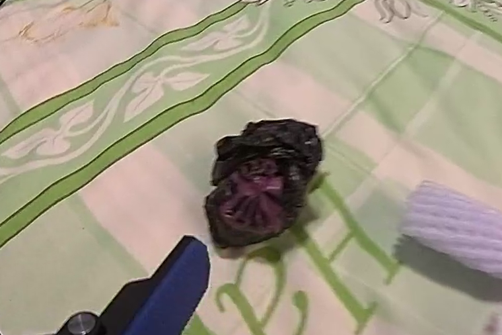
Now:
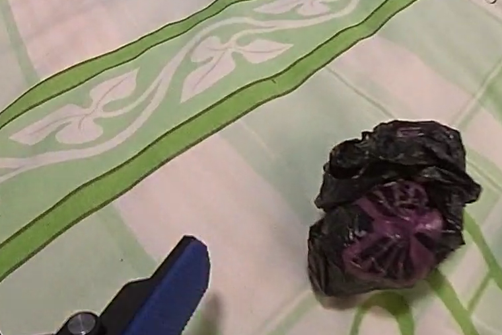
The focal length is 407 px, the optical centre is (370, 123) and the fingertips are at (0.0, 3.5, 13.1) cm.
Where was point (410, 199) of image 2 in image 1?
[262, 170]
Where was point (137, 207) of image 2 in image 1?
[94, 194]
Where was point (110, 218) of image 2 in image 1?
[75, 202]
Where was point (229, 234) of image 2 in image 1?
[155, 209]
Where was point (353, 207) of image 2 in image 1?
[228, 179]
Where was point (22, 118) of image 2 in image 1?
[10, 140]
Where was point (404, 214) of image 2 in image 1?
[257, 179]
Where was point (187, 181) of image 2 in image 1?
[129, 175]
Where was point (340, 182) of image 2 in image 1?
[221, 163]
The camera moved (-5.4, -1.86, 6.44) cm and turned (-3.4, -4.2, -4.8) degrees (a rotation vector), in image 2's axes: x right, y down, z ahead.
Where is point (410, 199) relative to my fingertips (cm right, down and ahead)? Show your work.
In image 1: (262, 170)
Lens distortion: small
With the camera's turn undone = (262, 170) rotated by (3.4, 4.2, 4.8) degrees = (291, 137)
Shift in x = 291 - 410 = -119 px
Pixels from centre = 291 - 370 = -79 px
Depth = (focal length * move right - pixels from centre * move ahead) / shift = (407 * (-5.4) - (-79) * 6.44) / (-119) = (-2197.8 - (-508.76)) / (-119) = -1689.04 / (-119) = 14.2 cm
Right of the camera = (x - centre x) * depth / focal length = (410 - 370) * 14.2 / 407 = 1.4 cm
Down from the camera = (y - centre y) * depth / focal length = (199 - 123) * 14.2 / 407 = 2.7 cm
From the fingertips = (right, down, depth) - fingertips = (1.4, 2.7, 14.2) - (0.0, 3.5, 13.1) = (1.4, -0.8, 1.1) cm
Is that point where the fingertips would close? maybe
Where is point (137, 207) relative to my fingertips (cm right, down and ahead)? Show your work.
In image 1: (94, 194)
Lens distortion: significant, but it mostly cancels in the depth
With the camera's turn undone = (94, 194) rotated by (3.4, 4.2, 4.8) degrees = (134, 146)
Shift in y = 146 - 207 = -61 px
Pixels from centre = 146 - 123 = 23 px
Depth = (focal length * move down - pixels from centre * move ahead) / shift = (407 * (-1.86) - 23 * 6.44) / (-61) = (-757.02 - 148.12) / (-61) = -905.14 / (-61) = 14.8 cm
Right of the camera: about -9.8 cm
Down from the camera: about 3.5 cm
From the fingertips = (right, down, depth) - fingertips = (-9.8, 3.5, 14.8) - (0.0, 3.5, 13.1) = (-9.8, 0.0, 1.7) cm
Is that point where the fingertips would close? no
